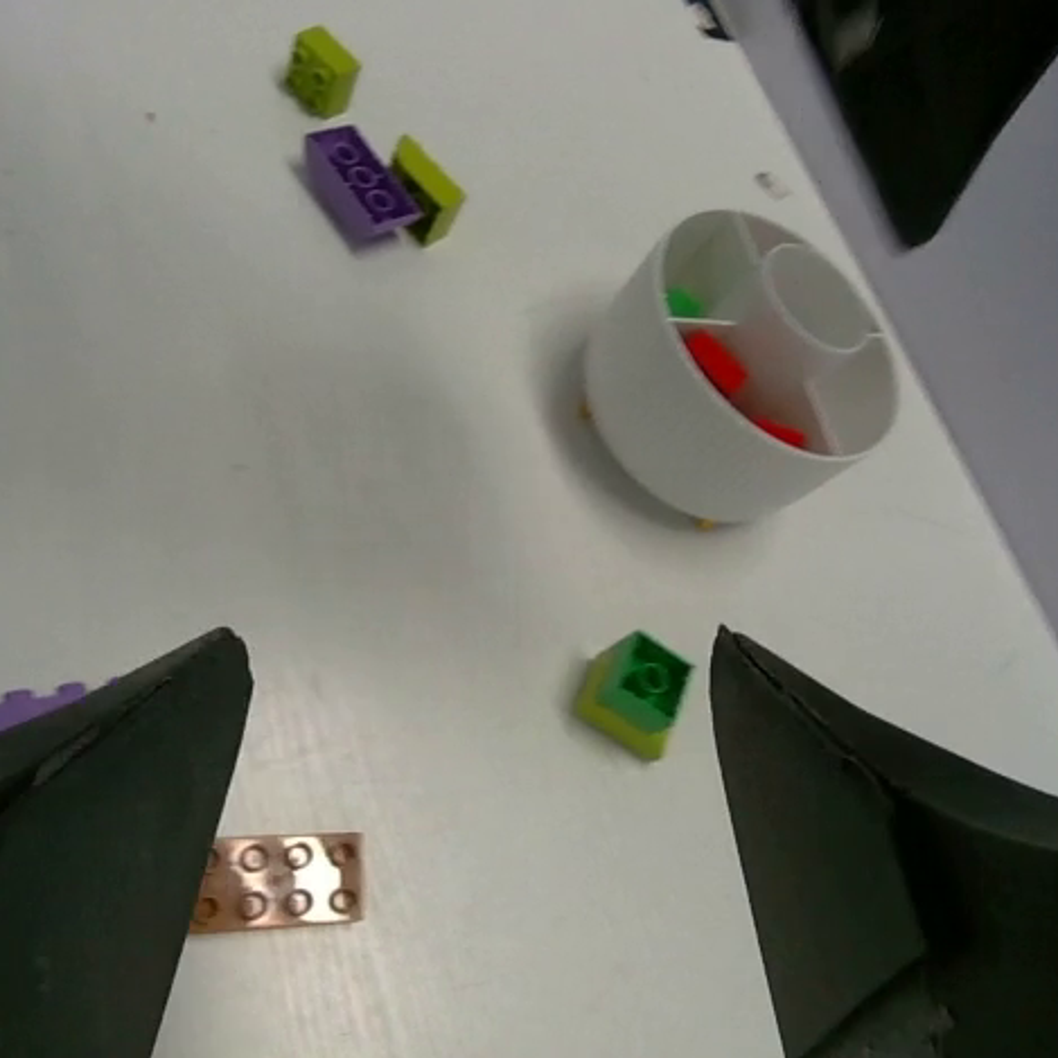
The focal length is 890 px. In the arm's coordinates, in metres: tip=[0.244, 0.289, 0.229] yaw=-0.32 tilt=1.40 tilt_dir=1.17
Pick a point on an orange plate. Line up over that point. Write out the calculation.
Orange plate: pixel (278, 880)
Going straight down, the gripper lands at: (247, 850)
Gap right in the picture ≈ 0.013 m
Gap up in the picture ≈ -0.010 m
Picture right, in the arm's axes = (cos(yaw), sin(yaw)) = (cos(-0.32), sin(-0.32)) = (0.949, -0.315)
Picture up, in the arm's axes = (-sin(yaw), cos(yaw)) = (0.315, 0.949)
Move = gap right · picture right + gap up · picture up = 0.013 · (0.949, -0.315) + (-0.010) · (0.315, 0.949) = (0.009, -0.014) m
Goal = tip + move = (0.244, 0.289) + (0.009, -0.014) = (0.253, 0.275) m
Distance to move = √(0.009² + (-0.014)²) = 0.017 m
Lined up to begin with (within 0.02 m)? 0.017 < 0.02, so yes
